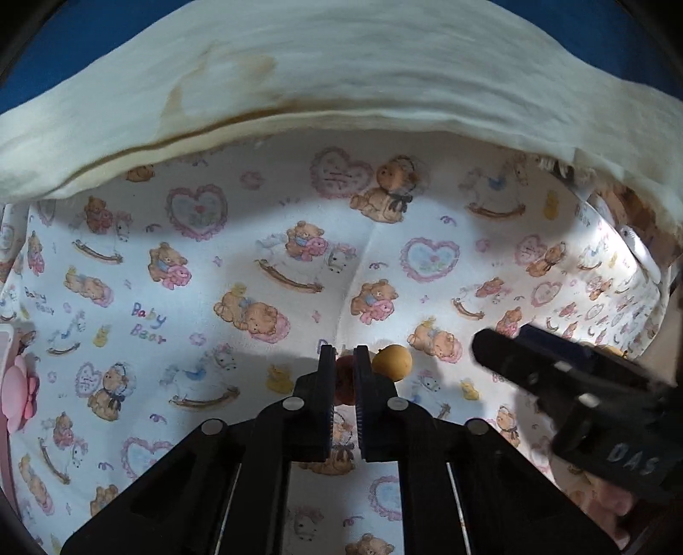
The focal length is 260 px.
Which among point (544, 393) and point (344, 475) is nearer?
point (544, 393)

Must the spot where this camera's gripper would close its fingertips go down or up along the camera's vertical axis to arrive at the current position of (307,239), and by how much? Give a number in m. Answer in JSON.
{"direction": "up", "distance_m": 0.059}

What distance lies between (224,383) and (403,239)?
0.127 m

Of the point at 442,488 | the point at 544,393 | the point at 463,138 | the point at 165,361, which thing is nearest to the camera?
the point at 442,488

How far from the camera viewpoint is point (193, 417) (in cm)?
10.9

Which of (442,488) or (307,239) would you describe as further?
(307,239)

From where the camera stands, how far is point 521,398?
6.53 inches

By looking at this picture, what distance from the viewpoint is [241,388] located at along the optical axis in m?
0.130

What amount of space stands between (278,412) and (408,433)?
0.041m

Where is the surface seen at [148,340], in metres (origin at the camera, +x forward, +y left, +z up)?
(0.129, 0.119, -0.035)

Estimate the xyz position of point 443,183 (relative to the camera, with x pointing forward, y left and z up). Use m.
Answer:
(0.116, -0.051, 0.050)

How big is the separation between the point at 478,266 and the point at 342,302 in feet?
0.299

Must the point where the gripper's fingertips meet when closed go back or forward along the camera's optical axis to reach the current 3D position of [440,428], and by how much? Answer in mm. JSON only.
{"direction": "back", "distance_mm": 61}

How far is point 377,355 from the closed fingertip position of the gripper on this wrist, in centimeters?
2.8

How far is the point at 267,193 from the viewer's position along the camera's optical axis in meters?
0.116

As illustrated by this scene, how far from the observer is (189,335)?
141 millimetres

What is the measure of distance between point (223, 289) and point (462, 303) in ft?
0.535

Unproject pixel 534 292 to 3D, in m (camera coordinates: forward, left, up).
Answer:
(0.175, -0.162, -0.006)

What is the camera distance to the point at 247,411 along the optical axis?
12.2 centimetres

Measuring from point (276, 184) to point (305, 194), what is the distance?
1.5 cm

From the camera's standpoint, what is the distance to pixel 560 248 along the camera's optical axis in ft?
0.452

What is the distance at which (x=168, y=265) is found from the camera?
0.133 metres

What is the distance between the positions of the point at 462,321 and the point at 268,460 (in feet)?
0.573

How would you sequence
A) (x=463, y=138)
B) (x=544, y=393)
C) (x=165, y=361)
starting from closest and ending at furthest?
(x=544, y=393) → (x=463, y=138) → (x=165, y=361)

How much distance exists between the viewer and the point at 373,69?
0.144 ft

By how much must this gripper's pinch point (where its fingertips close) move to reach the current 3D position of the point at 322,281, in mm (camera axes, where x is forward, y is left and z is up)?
(24, 11, 37)

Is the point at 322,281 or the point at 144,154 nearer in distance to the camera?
the point at 144,154
